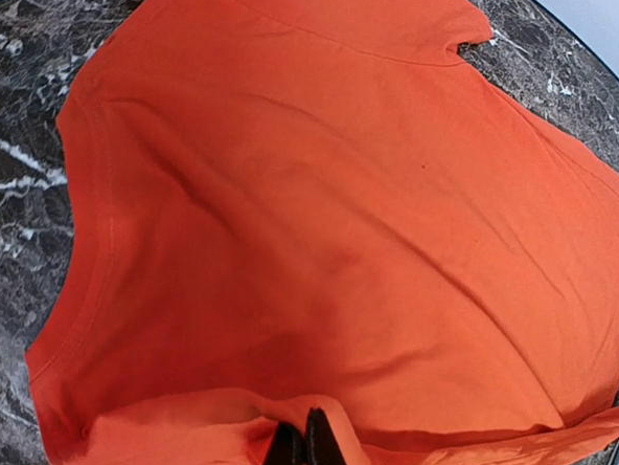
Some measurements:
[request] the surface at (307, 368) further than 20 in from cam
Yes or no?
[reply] no
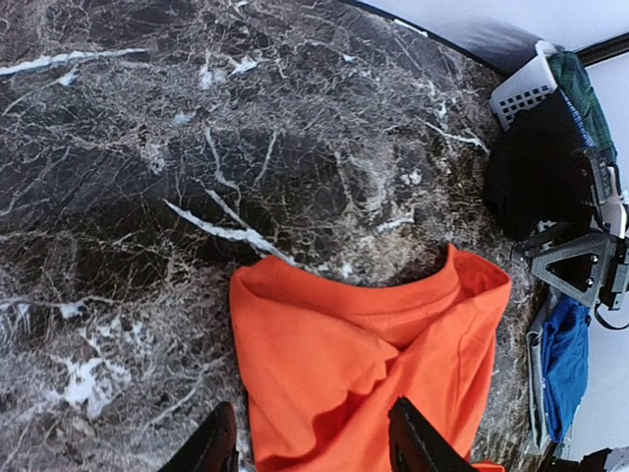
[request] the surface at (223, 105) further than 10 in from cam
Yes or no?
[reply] no
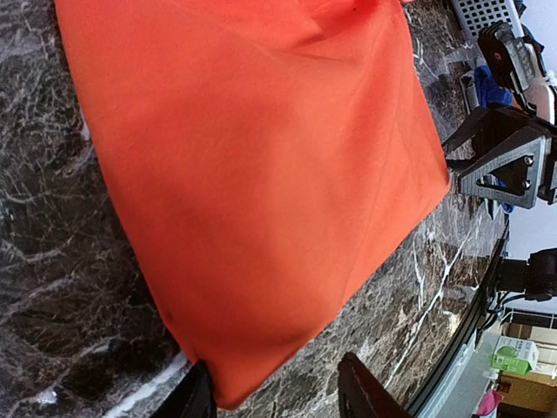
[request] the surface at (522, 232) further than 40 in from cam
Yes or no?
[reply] no
